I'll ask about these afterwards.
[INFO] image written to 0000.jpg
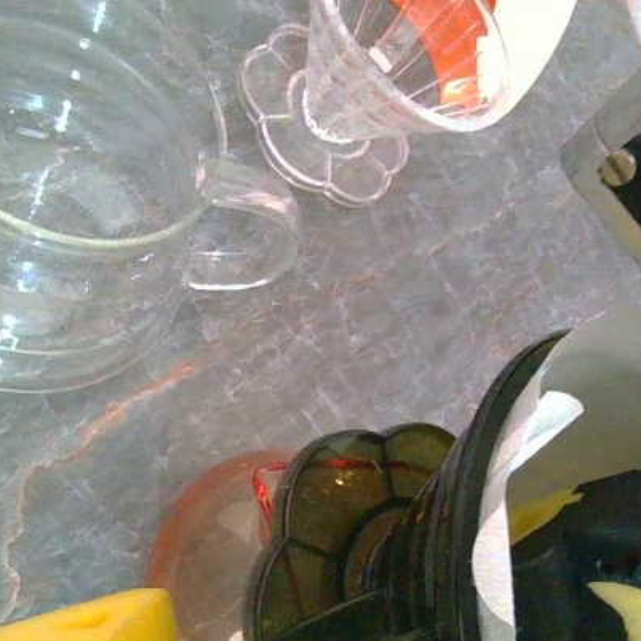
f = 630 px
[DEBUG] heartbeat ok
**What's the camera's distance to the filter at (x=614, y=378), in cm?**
13.1

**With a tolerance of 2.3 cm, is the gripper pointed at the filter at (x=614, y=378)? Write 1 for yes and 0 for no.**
0

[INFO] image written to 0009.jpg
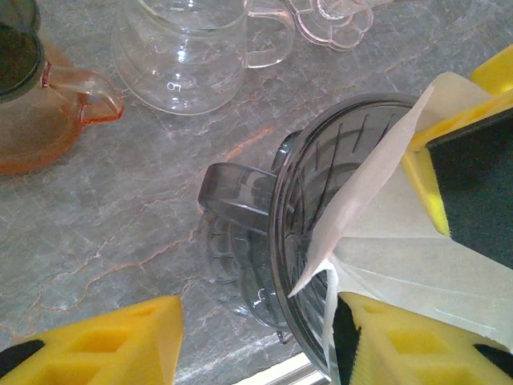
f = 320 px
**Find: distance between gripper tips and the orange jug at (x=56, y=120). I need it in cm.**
21.2

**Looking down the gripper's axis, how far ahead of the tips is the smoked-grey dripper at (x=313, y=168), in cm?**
3.5

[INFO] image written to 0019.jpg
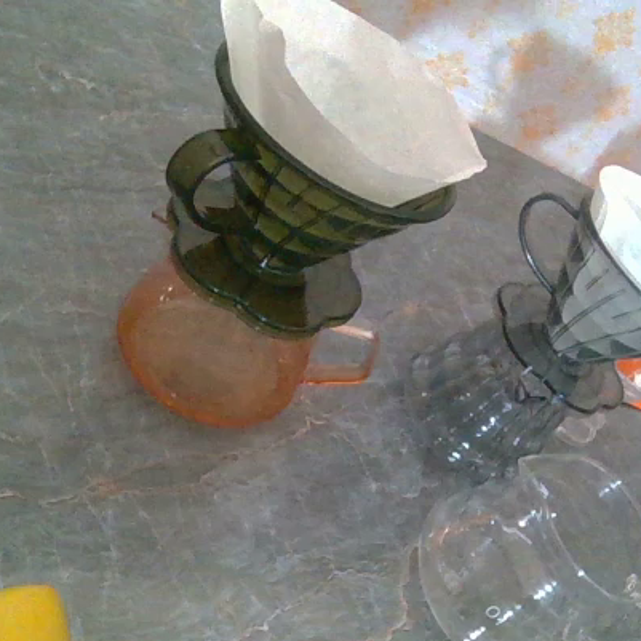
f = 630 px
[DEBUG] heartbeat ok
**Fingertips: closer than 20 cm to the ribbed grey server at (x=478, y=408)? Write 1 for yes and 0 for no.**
0

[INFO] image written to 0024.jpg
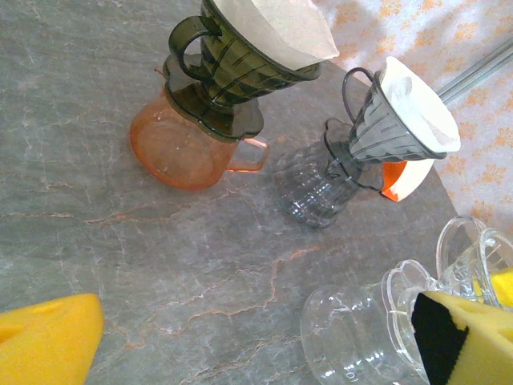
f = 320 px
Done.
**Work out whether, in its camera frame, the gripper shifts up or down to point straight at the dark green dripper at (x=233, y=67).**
up

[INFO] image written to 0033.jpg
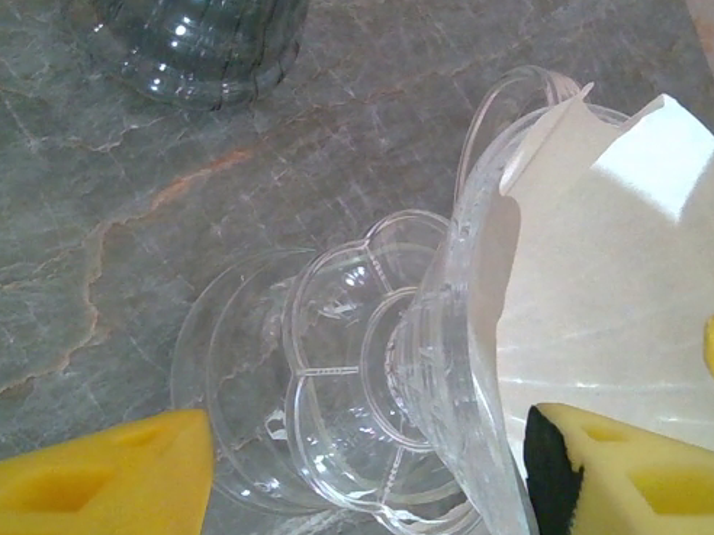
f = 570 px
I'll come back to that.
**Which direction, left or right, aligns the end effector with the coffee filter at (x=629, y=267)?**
right

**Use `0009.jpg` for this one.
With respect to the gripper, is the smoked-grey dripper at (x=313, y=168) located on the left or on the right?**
right

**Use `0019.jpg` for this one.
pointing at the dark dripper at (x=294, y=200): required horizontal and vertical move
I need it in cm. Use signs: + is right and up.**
-2.9, +3.3

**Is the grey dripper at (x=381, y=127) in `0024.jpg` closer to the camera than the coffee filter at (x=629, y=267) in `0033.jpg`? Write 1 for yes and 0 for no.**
0

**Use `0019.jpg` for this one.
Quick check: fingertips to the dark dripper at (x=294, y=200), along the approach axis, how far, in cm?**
16.3

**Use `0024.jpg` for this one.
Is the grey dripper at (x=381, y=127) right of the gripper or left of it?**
right

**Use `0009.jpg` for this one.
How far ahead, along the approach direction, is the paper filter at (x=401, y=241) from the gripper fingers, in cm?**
4.5

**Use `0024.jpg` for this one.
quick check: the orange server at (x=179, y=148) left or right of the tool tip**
left

